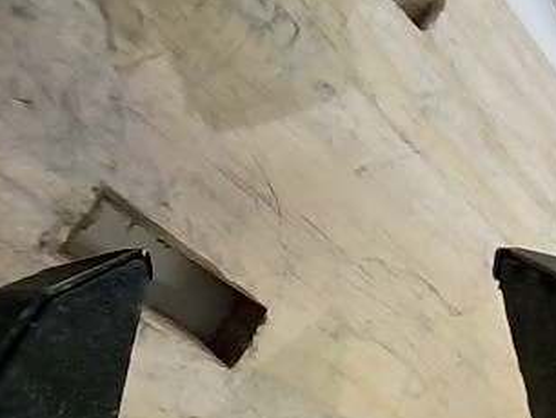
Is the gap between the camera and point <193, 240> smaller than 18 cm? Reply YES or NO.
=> YES
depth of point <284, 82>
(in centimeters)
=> Roughly 11.6 cm.
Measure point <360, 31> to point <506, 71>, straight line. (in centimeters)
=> 5.3 cm or so.
